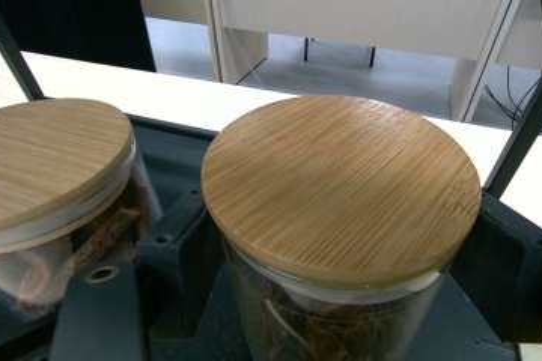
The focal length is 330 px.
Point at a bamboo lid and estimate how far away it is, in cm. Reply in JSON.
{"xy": [341, 182], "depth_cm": 6.4}
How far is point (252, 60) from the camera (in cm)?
191.9
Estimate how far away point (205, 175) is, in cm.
6.5
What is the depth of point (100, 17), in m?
1.065
